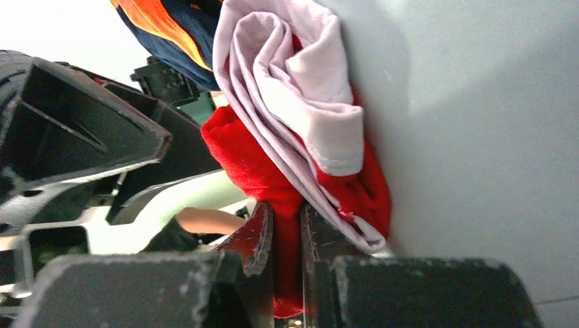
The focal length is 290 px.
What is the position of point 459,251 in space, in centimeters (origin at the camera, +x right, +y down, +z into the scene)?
(4.0, 2.1, 7.0)

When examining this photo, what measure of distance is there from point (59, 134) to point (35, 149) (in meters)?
0.017

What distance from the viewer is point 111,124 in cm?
14.2

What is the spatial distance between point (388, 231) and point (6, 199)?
0.610 ft

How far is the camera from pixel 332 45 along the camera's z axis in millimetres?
91

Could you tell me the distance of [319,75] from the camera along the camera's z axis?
0.095 metres

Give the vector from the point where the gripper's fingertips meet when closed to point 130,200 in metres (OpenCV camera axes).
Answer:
(-0.119, 0.009, 0.066)

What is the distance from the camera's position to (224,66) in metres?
0.114

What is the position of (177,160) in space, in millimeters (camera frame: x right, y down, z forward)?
(-77, -3, 197)

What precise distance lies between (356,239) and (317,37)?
0.235 ft

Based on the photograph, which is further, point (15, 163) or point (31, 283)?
point (31, 283)

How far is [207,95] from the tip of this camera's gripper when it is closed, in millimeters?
417

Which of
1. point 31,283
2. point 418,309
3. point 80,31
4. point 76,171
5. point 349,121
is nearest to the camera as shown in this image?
point 418,309

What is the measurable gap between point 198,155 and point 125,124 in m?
0.056

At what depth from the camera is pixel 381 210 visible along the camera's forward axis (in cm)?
10.2

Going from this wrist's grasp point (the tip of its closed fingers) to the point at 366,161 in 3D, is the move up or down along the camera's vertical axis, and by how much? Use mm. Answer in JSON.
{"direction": "up", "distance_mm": 18}

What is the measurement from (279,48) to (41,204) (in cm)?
16.5

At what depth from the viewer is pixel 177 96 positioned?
483 millimetres

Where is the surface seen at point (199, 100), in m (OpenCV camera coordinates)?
(-0.160, -0.112, 0.507)

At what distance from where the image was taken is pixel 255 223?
10.1 cm

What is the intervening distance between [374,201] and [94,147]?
13.5 cm

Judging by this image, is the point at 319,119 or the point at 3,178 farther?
the point at 3,178

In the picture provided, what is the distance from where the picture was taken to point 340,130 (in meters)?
0.092

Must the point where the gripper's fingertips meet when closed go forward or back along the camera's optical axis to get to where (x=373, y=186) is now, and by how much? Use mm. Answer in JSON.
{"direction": "back", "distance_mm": 49}

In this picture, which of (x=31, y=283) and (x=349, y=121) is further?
(x=31, y=283)

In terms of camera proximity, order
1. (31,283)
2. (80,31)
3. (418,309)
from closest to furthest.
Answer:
1. (418,309)
2. (31,283)
3. (80,31)

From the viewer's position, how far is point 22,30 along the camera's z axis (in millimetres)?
807
